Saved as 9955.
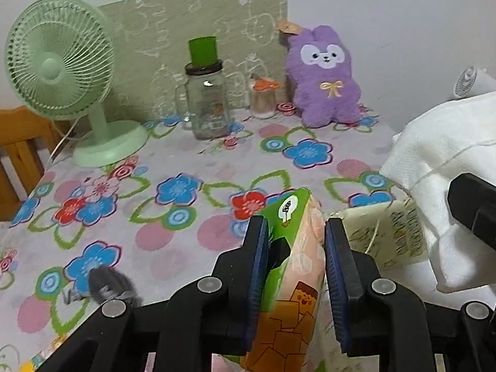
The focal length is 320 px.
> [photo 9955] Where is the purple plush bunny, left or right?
Right
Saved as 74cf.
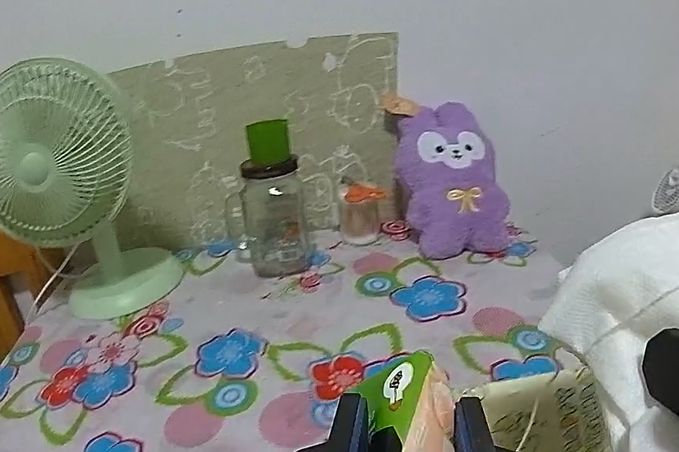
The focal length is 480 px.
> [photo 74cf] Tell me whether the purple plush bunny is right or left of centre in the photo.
Right
